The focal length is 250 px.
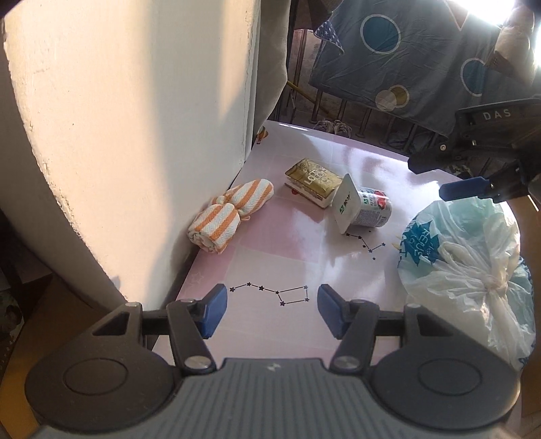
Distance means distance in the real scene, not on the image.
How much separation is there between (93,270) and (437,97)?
1556 mm

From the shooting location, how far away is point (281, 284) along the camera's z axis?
27.0cm

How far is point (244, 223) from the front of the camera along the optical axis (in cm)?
32.3

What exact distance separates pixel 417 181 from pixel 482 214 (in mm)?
219

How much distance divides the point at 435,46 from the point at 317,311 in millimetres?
1420

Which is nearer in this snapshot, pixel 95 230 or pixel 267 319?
pixel 95 230

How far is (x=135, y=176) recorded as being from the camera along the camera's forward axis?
0.158 metres

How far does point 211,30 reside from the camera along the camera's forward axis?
0.557ft

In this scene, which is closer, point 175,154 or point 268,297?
point 175,154

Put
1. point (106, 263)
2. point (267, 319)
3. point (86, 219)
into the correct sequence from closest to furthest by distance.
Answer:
point (86, 219) < point (106, 263) < point (267, 319)

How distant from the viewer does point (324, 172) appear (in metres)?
0.368

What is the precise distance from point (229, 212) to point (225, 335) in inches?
5.14

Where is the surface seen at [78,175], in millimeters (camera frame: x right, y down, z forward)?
(-104, -30, 104)

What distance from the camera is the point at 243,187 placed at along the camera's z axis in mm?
308

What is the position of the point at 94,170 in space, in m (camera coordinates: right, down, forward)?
(-0.102, -0.034, 0.115)

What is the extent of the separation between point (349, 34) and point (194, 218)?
4.204ft

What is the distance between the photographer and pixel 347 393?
0.048m

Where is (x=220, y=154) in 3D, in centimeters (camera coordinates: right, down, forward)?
(-6.5, -9.5, 30.1)

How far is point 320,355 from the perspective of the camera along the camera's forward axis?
219 millimetres

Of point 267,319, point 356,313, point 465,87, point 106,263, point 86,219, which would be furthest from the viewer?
point 465,87

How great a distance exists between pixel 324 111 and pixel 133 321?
1580 mm

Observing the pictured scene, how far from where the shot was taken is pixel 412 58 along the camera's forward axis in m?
0.936

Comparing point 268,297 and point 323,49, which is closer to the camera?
point 268,297
